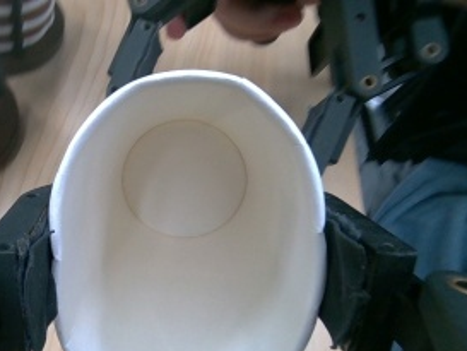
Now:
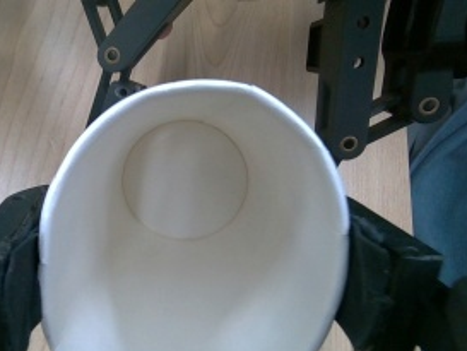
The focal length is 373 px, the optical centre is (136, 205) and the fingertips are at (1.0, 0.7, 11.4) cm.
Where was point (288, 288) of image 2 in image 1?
[275, 285]
